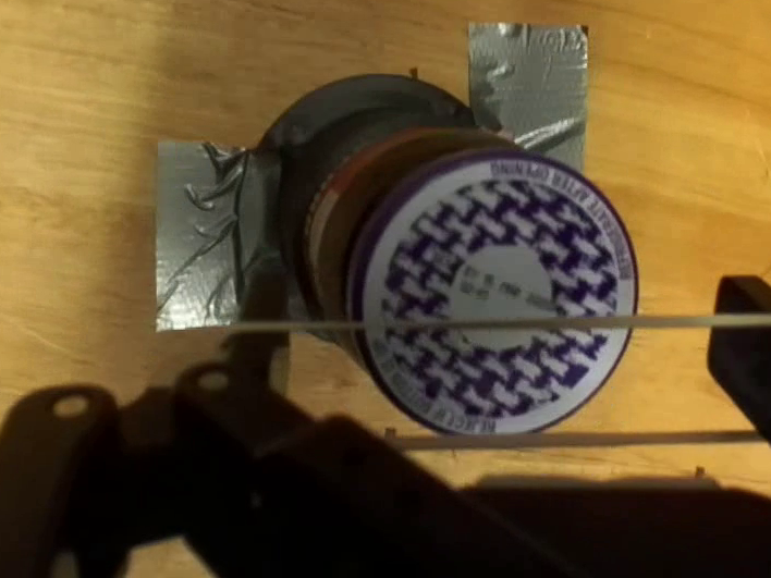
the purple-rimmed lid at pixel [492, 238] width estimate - 6.6 cm.
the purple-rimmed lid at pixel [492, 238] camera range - 17.4 cm.
